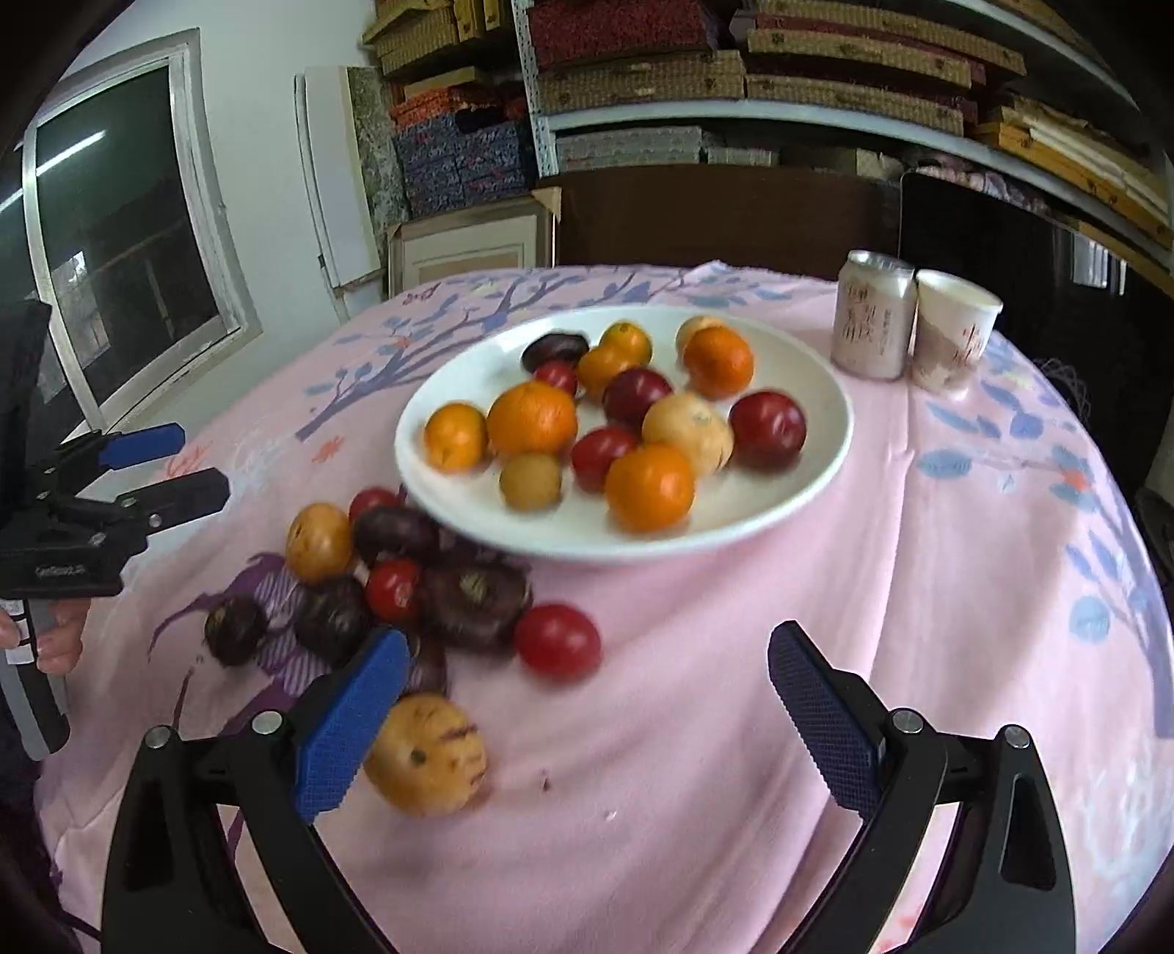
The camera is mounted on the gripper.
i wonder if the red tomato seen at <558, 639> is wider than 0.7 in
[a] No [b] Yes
b
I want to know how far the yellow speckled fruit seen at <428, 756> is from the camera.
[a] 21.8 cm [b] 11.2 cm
b
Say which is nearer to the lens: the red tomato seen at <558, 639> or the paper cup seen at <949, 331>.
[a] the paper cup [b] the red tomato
b
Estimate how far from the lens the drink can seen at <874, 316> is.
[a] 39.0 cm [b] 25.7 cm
b
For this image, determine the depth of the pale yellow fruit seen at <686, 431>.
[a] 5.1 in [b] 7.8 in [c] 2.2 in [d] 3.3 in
b
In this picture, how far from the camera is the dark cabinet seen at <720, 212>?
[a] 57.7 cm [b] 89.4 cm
b
